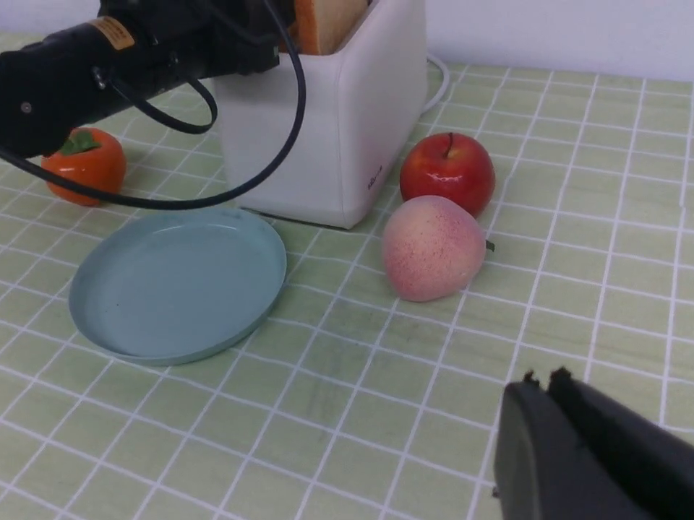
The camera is 39.4 centimeters above the table.
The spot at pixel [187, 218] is 1.7 centimeters above the table.
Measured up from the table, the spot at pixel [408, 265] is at 4.6 centimeters.
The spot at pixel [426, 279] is 3.6 centimeters above the table.
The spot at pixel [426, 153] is 7.2 centimeters above the table.
